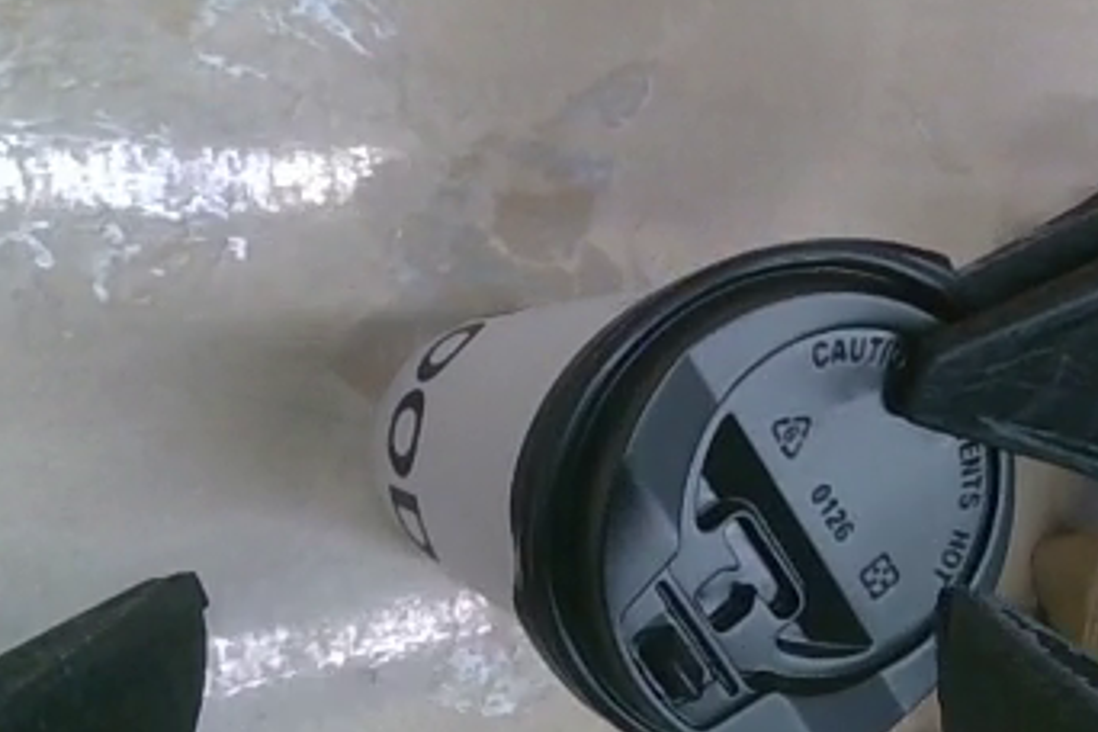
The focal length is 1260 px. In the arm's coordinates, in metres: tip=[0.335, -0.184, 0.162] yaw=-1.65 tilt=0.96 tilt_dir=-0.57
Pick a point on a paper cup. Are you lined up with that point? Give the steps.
Paper cup: pixel (672, 473)
Where the gripper would land if lowered straight down: (200, 491)
Gap right in the image ≈ 0.034 m
Gap up in the image ≈ 0.013 m
Image right, in the arm's axes = (cos(yaw), sin(yaw)) = (cos(-1.65), sin(-1.65)) = (-0.079, -0.997)
Image up, in the arm's axes = (-sin(yaw), cos(yaw)) = (0.997, -0.079)
Move = gap right × image right + gap up × image up = 0.034 × (-0.079, -0.997) + 0.013 × (0.997, -0.079) = (0.010, -0.035) m
New position = tip + move = (0.335, -0.184) + (0.010, -0.035) = (0.345, -0.219) m
Distance to move = √(0.010² + (-0.035)²) = 0.036 m
Lined up (within 0.02 m)? 0.036 ≥ 0.02, so no
